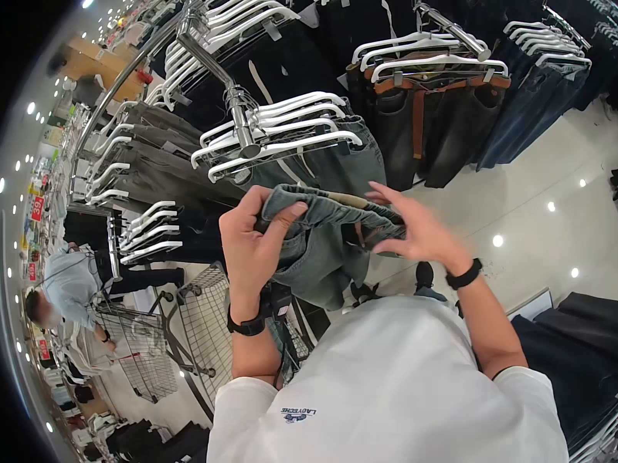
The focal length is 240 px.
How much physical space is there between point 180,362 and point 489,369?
248.1 cm

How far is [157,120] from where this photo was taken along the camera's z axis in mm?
691

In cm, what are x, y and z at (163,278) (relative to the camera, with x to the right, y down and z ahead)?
(-145.1, 41.9, 199.4)

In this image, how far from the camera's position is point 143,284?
189.0 centimetres

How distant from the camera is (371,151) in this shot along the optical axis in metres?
0.633

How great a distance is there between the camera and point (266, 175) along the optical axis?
2.385 ft

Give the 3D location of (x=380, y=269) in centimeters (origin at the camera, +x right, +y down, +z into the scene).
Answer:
(44.4, 23.8, 141.3)

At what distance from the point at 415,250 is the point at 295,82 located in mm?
513

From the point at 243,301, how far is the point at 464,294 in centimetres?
34.1

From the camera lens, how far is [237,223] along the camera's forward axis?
0.232 metres

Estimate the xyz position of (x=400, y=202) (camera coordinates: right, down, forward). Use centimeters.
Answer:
(13.9, -4.6, 34.3)

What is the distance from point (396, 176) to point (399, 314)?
3.083 feet

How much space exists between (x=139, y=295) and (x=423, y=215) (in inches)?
123.85

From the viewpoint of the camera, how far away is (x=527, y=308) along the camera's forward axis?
99.4 centimetres

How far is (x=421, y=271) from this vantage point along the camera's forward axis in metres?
1.326

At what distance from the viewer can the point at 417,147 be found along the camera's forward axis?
0.792 m

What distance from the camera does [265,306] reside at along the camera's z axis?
319mm
